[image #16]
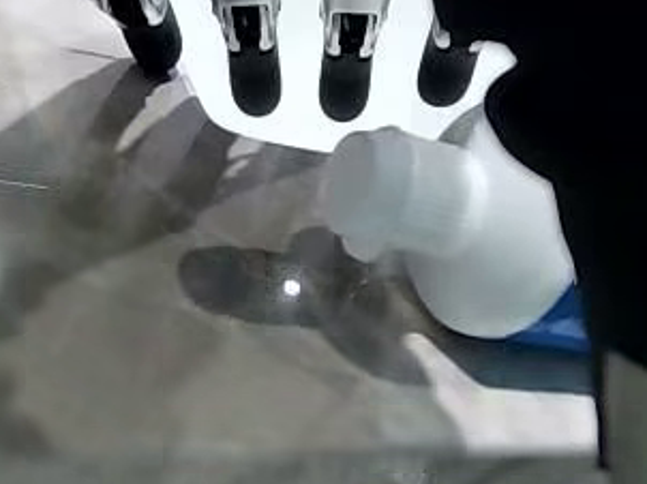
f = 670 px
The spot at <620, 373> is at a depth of 6.6 cm.
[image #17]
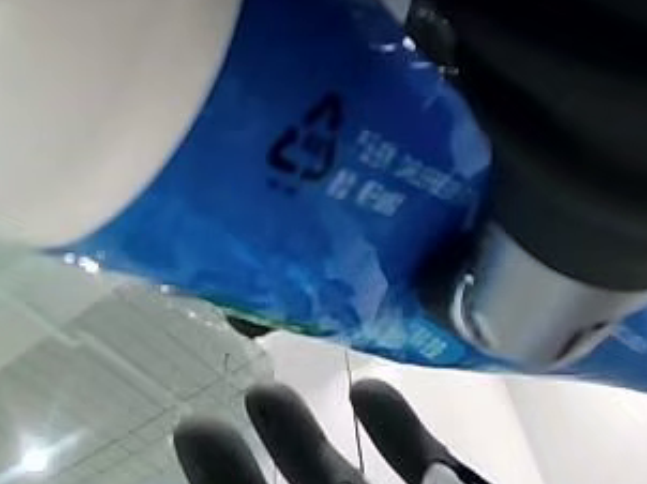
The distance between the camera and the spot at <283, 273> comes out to 9.8 cm.
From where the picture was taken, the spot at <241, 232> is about 8.5 cm away.
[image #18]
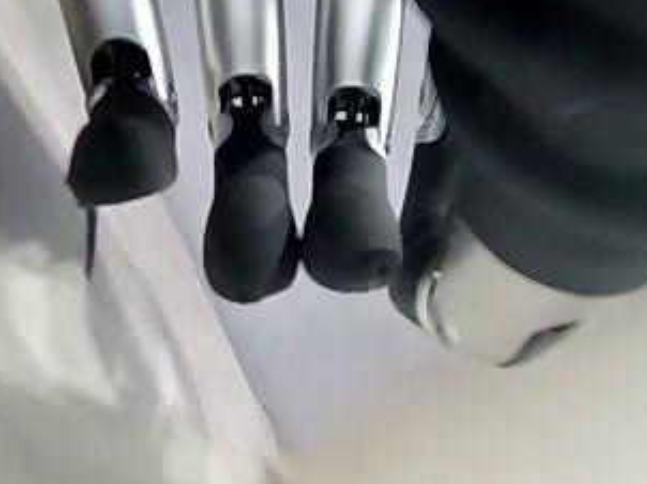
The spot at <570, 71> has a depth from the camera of 6.0 cm.
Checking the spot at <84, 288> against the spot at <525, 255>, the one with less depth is the spot at <525, 255>.
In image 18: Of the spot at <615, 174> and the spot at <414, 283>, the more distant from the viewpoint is the spot at <414, 283>.
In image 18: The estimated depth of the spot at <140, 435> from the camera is 12.4 cm.
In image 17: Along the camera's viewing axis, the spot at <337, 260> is 10.2 cm out.
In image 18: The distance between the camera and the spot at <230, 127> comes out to 13.8 cm.
